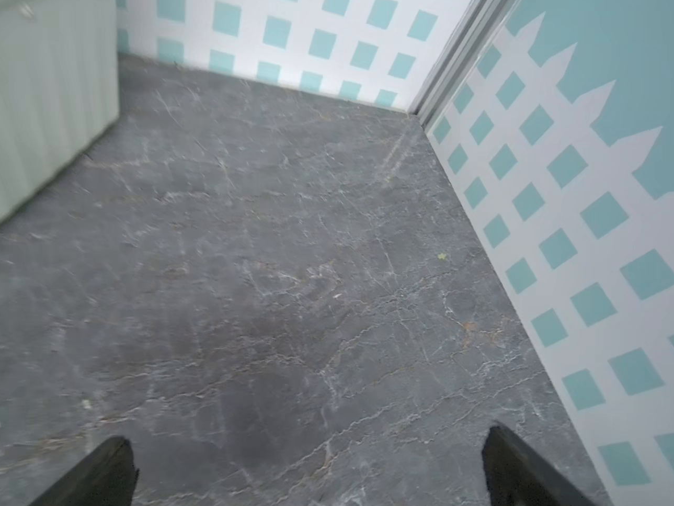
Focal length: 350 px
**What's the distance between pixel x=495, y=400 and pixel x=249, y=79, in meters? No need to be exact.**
0.41m

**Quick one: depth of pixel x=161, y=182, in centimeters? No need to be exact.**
28cm

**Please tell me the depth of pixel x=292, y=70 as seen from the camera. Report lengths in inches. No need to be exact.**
18in

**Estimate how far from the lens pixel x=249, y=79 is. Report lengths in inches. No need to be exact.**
17in

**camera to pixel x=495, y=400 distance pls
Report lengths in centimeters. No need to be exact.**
30cm

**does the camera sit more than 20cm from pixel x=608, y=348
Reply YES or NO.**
YES

